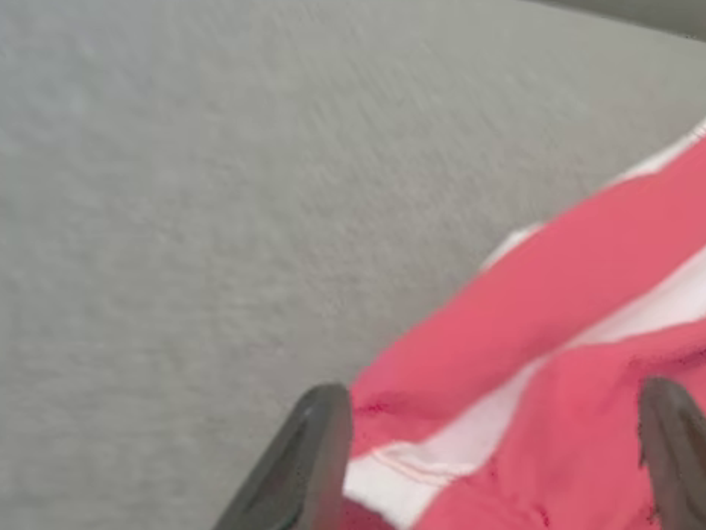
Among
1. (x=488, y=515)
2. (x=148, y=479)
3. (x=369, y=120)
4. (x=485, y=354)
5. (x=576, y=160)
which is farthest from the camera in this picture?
(x=576, y=160)

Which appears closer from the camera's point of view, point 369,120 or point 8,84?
point 8,84

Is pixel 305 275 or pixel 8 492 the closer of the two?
pixel 8 492

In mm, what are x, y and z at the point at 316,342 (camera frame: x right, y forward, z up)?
(-10, 213, -22)

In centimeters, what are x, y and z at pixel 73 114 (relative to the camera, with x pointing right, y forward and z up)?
(-7.5, 22.3, 4.0)

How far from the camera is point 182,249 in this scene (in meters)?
0.214

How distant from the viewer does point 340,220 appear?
9.37 inches

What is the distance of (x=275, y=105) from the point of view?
0.252 meters

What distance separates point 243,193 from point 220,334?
0.047 meters

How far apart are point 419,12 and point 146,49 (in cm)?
11.5

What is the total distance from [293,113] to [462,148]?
2.47 inches

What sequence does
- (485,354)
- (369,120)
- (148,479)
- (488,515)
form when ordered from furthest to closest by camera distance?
(369,120) > (485,354) > (148,479) > (488,515)

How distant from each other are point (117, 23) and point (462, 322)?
0.451 feet

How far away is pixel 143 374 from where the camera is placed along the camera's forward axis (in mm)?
192

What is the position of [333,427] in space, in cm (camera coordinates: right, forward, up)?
(-0.3, 9.8, -2.1)

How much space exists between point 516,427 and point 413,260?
2.73 inches

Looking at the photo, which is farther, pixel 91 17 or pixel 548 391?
pixel 91 17

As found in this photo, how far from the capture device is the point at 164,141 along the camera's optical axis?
229 millimetres

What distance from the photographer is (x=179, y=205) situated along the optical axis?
22.0cm

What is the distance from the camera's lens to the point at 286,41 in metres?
0.269

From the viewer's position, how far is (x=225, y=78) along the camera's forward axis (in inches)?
9.85

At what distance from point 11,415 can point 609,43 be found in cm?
30.6

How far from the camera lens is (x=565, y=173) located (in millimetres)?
292
